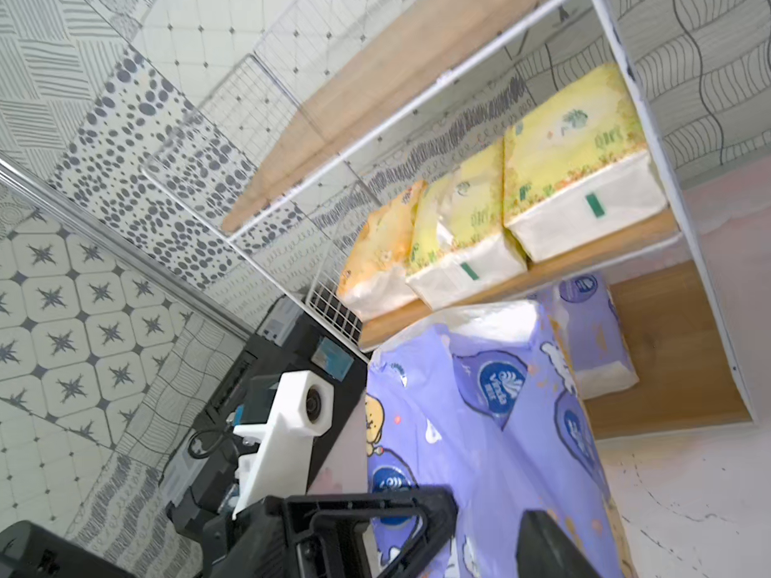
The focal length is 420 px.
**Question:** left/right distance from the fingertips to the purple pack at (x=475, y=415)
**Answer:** Estimate: 0.032 metres right.

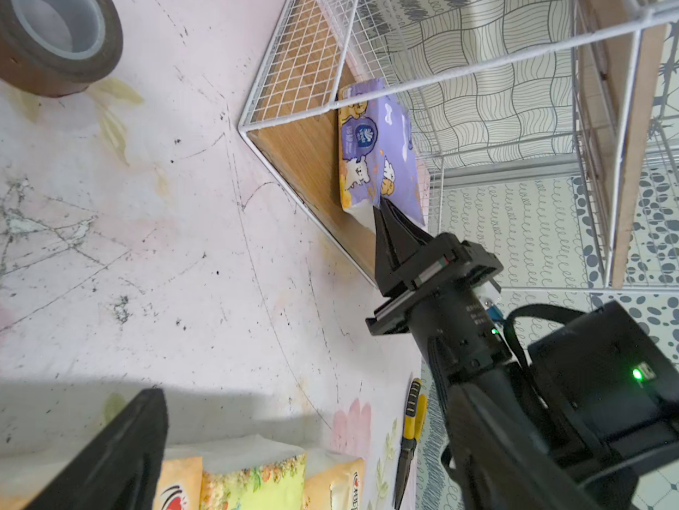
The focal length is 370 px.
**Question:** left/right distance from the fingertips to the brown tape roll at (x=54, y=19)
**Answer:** Estimate: 0.118 metres left.

